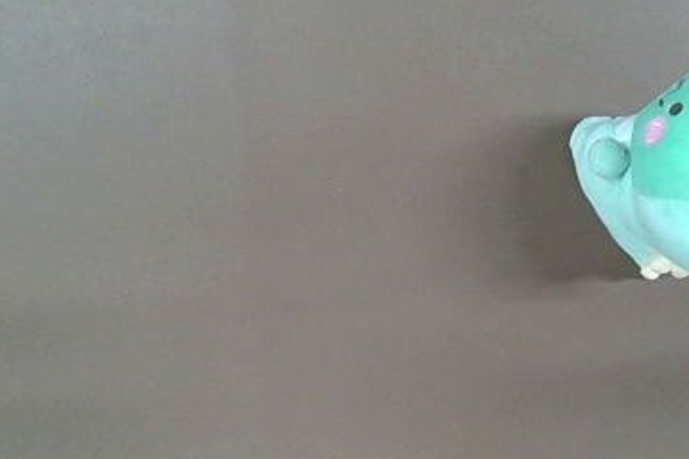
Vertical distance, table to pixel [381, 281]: 0 inches
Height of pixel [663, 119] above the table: 6 inches
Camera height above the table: 23 inches
